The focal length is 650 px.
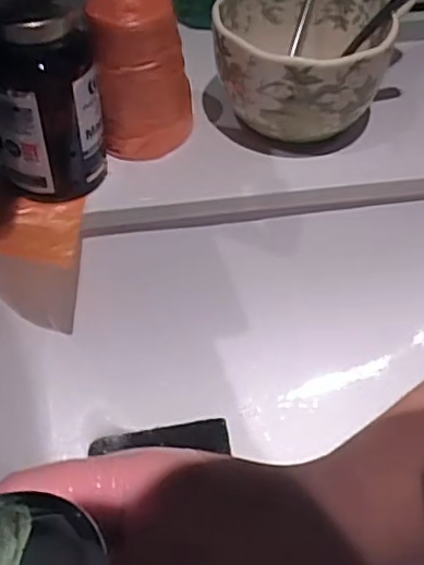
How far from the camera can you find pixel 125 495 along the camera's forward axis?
23.9 cm

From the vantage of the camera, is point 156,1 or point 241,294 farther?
point 241,294

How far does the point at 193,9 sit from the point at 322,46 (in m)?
0.127

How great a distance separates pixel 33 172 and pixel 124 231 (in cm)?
6.8

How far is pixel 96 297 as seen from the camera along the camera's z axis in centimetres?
42.8

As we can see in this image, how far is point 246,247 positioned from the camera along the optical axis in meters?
0.433

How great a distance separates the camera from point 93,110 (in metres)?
0.366

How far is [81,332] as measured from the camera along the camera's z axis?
43.1 cm

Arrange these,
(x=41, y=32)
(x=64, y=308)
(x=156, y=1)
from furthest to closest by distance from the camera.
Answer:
(x=64, y=308)
(x=156, y=1)
(x=41, y=32)

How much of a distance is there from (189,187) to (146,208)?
1.23 inches

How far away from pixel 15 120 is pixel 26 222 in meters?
0.064

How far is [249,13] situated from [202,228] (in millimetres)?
152

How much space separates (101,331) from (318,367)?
0.150 metres

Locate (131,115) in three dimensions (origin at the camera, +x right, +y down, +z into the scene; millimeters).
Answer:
(-50, -103, 399)

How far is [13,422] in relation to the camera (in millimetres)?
430

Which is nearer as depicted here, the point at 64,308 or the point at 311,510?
the point at 311,510

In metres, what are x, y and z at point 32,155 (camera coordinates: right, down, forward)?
(-0.102, -0.072, 0.366)

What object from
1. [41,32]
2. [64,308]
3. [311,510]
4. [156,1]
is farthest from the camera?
[64,308]

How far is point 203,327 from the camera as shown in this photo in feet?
1.461

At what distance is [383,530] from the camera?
24.9cm

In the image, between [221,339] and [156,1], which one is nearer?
[156,1]

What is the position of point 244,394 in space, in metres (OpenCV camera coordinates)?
(0.022, 0.076, 0.449)

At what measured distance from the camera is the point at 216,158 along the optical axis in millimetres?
431
